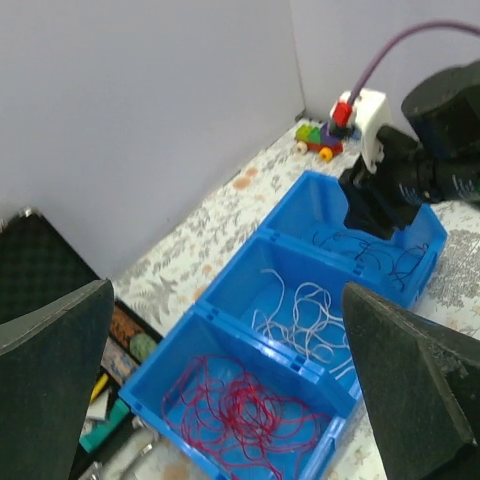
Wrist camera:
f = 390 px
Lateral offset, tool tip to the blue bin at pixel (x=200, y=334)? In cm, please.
4.3 cm left

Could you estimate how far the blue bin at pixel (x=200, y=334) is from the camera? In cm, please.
about 55.8 cm

